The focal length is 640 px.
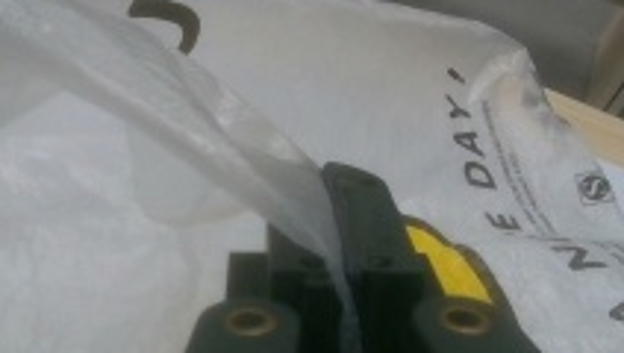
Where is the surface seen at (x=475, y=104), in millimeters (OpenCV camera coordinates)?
(76, -34, 305)

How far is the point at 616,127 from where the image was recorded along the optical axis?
18.47 inches

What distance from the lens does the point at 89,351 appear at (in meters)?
0.225

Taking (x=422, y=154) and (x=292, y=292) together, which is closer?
(x=292, y=292)

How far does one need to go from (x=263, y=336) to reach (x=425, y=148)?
227 mm

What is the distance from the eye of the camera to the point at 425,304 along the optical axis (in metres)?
0.074

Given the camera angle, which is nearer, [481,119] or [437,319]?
[437,319]

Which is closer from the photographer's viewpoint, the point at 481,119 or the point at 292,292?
the point at 292,292

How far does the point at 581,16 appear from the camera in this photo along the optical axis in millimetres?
2205

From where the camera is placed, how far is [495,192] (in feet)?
0.939

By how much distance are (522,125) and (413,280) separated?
0.818ft

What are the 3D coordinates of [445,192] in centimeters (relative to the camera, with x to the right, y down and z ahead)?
(5.7, 0.7, 28.0)

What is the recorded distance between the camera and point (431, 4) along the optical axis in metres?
2.011

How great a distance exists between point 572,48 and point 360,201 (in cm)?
212.8

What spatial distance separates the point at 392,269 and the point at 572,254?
0.639 ft

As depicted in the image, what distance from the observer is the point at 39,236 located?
0.793ft

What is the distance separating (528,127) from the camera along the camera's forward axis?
1.018ft

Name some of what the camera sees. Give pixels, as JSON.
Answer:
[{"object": "clear plastic bag", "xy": [7, 186]}]
